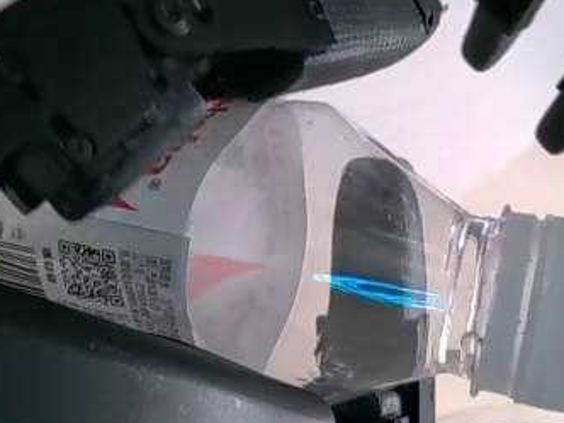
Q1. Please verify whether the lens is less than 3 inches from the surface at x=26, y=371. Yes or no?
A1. yes

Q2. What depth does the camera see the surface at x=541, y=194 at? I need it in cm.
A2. 100.1 centimeters

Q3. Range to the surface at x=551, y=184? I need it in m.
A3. 1.009 meters

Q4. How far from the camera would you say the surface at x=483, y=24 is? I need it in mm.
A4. 290 millimeters

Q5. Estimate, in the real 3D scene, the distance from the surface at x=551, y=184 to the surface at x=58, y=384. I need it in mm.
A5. 1044 millimeters

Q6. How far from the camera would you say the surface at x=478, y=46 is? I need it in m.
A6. 0.300 meters

